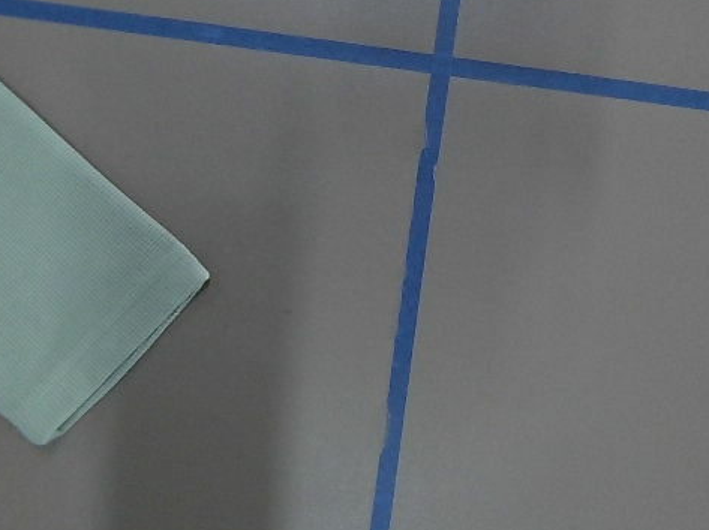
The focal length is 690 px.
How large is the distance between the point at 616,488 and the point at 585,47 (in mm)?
232

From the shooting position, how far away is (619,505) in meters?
0.358

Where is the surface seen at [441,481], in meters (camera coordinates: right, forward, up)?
(0.045, 0.360, -0.112)

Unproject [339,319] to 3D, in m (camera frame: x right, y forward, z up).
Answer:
(-0.008, 0.361, -0.028)

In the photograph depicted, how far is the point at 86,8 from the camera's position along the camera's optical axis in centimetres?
36.3

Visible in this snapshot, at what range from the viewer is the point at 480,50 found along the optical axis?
14.06 inches

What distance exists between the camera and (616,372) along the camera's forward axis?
35.7 centimetres

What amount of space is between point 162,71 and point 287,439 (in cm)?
20.1

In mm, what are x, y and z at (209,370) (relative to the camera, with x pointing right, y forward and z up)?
(-75, 363, -54)

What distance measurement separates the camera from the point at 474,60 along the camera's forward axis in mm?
357

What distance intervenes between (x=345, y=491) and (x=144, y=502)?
0.103m

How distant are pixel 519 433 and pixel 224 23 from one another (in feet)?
0.863

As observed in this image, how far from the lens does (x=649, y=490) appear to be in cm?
35.7

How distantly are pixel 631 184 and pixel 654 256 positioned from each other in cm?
4.0

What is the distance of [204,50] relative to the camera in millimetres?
362

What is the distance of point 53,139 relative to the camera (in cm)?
36.4

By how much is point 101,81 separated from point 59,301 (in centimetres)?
11.6

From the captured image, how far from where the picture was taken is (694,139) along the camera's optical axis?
35.4 centimetres
